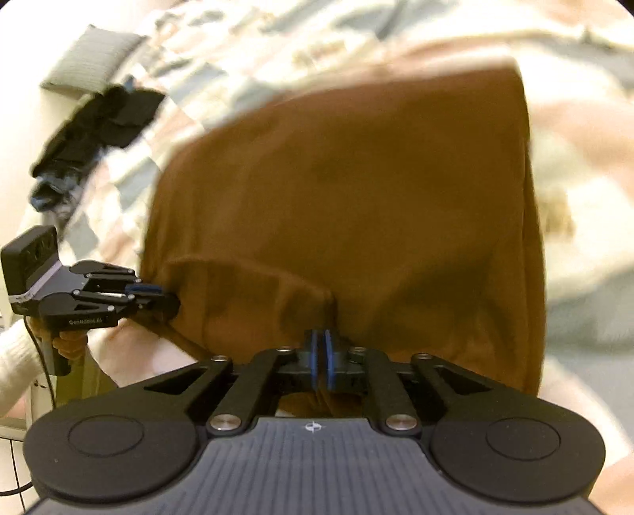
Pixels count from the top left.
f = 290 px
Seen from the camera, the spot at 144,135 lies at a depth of 531 mm.
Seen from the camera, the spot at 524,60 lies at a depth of 149 mm.
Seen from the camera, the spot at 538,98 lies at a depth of 134 mm.
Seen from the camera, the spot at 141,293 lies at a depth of 247 mm.
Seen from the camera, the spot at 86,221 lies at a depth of 518 mm.
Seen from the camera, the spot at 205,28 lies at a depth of 639 mm.
